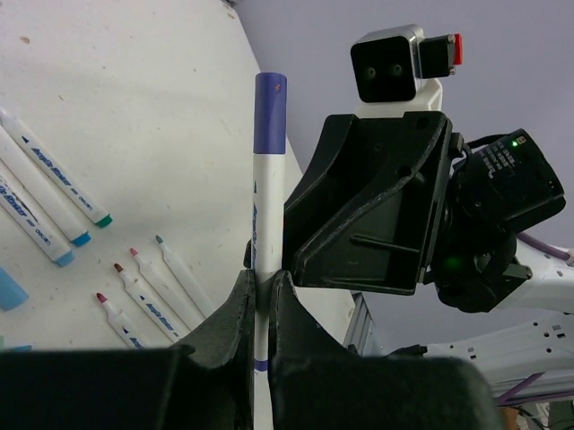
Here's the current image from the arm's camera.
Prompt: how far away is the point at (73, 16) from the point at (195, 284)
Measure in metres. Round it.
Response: Approx. 0.27 m

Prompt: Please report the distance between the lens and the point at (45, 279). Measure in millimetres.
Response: Approx. 222 mm

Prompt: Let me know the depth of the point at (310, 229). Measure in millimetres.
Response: Approx. 183 mm

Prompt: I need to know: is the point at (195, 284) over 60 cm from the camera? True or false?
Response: False

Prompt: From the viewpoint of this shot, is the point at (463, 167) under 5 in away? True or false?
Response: False

